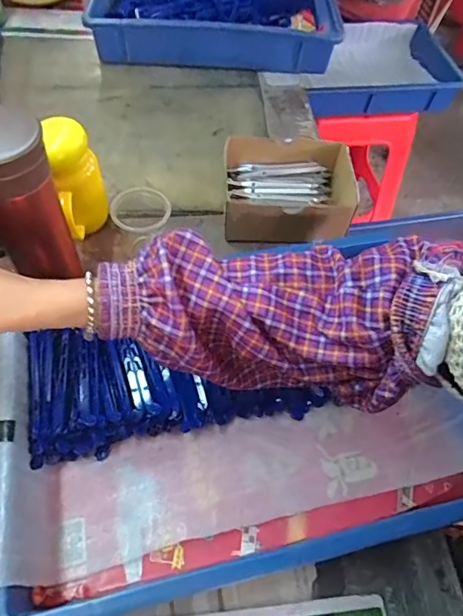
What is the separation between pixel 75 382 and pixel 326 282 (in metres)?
0.25

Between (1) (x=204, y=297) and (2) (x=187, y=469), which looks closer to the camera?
(1) (x=204, y=297)

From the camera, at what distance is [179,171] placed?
2.139 ft

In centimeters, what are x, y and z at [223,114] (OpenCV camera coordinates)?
(-1.2, -29.6, 69.4)

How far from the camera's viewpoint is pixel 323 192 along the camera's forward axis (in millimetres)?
618

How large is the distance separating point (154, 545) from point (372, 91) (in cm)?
91.5

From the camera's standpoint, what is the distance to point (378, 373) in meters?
0.32

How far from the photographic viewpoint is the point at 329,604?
38.4 centimetres

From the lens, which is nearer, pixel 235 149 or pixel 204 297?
pixel 204 297

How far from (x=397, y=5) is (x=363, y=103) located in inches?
14.35

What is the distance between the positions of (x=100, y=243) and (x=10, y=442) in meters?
0.28

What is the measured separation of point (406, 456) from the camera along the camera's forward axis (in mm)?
444

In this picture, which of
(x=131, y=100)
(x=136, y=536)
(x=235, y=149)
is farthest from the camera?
(x=131, y=100)

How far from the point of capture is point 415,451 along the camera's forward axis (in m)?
0.45

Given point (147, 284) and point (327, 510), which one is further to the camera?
point (327, 510)

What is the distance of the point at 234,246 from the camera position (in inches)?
23.13

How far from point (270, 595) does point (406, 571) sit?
4.81 inches

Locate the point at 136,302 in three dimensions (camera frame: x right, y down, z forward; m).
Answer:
(-0.067, -0.004, 0.318)

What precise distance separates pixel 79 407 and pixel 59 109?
494mm

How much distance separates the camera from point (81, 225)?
1.795 feet

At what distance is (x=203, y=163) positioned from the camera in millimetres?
664

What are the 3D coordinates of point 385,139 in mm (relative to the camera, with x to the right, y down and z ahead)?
(366, -400, 1081)

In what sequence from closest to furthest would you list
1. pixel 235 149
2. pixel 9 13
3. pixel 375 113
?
1. pixel 235 149
2. pixel 9 13
3. pixel 375 113
